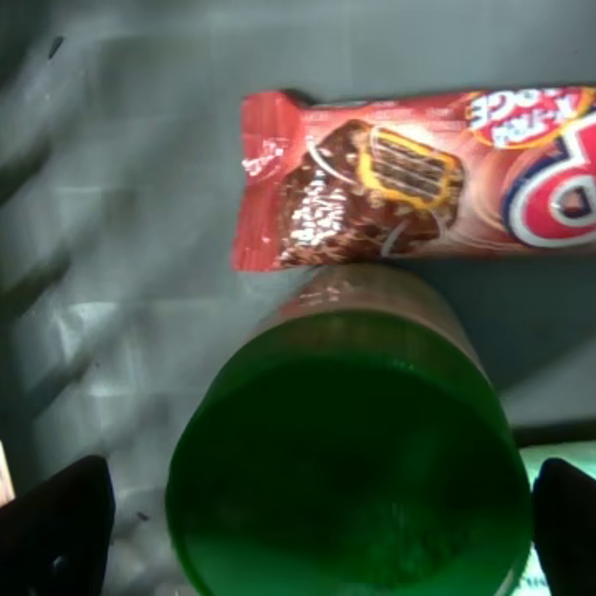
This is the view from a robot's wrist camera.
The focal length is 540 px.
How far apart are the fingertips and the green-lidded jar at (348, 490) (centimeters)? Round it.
about 1 cm
